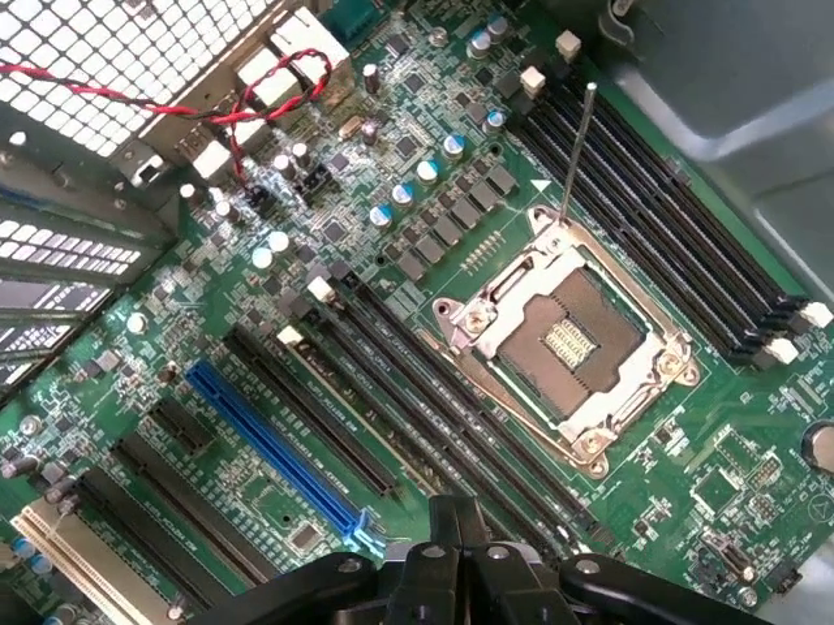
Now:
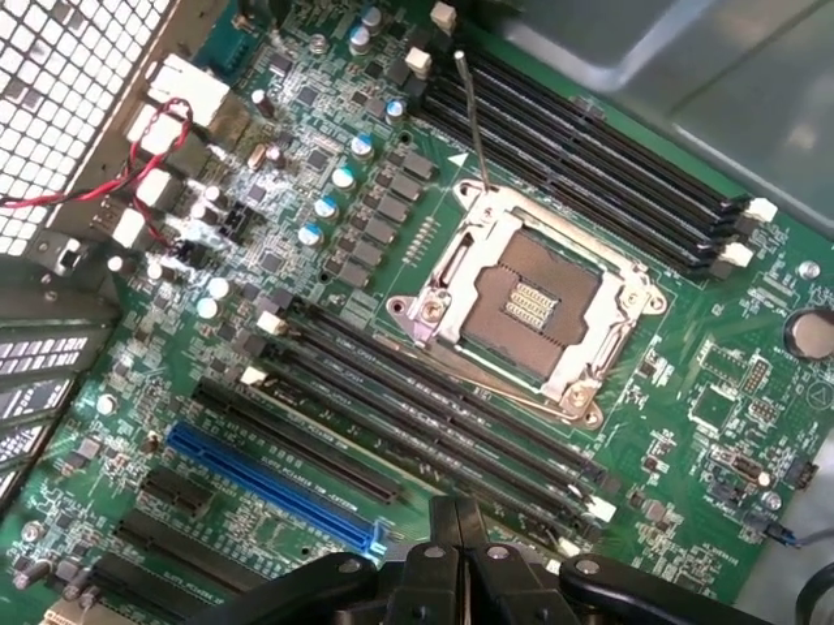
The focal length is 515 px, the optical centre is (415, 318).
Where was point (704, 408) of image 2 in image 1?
[707, 488]
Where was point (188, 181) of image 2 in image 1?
[277, 131]
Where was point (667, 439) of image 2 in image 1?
[664, 508]
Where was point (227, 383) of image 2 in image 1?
[258, 335]
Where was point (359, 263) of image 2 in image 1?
[418, 256]
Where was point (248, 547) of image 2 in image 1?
[232, 499]
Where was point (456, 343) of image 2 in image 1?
[490, 359]
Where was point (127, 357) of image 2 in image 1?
[169, 283]
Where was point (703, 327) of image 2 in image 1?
[727, 410]
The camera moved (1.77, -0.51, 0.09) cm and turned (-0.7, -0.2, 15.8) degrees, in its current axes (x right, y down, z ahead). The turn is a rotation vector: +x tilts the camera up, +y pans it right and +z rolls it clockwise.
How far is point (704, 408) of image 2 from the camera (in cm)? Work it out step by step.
Match in image 1: (707, 488)
Lens distortion: small
Corrected for the turn = (707, 488) rotated by (0.7, 0.2, -15.8) degrees = (743, 396)
Shift in x = 743 - 704 = 39 px
Pixels from centre = 743 - 415 = 328 px
Depth = (focal length × move right - pixels from centre × move ahead) / shift = (515 × 1.77 - 328 × 0.09) / 39 = (911.55 - 29.52) / 39 = 882.03 / 39 = 22.6 cm
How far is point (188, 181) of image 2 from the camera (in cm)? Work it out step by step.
Match in image 1: (277, 131)
Lens distortion: small
Corrected for the turn = (277, 131) rotated by (0.7, 0.2, -15.8) degrees = (232, 169)
Shift in x = 232 - 188 = 44 px
Pixels from centre = 232 - 415 = -183 px
Depth = (focal length × move right - pixels from centre × move ahead) / shift = (515 × 1.77 - (-183) × 0.09) / 44 = (911.55 - (-16.47)) / 44 = 928.02 / 44 = 21.1 cm
